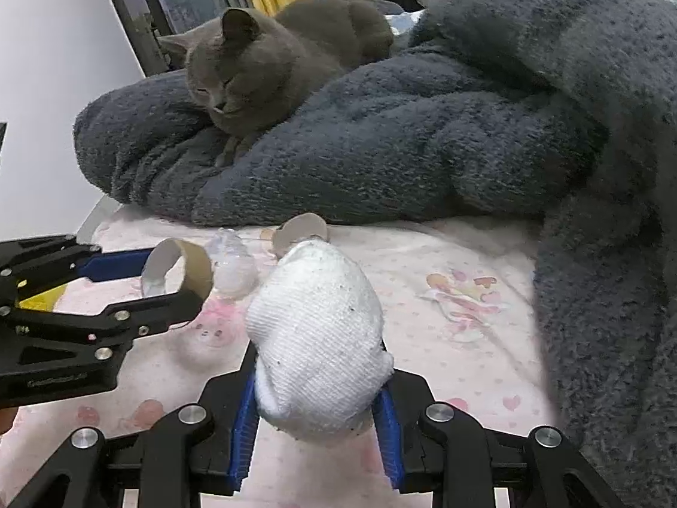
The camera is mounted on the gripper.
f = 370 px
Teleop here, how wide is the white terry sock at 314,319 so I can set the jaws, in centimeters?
3 cm, roughly.
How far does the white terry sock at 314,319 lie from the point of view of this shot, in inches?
Roughly 4 in from the viewpoint.
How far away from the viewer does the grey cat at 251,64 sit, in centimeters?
Depth: 29 cm.
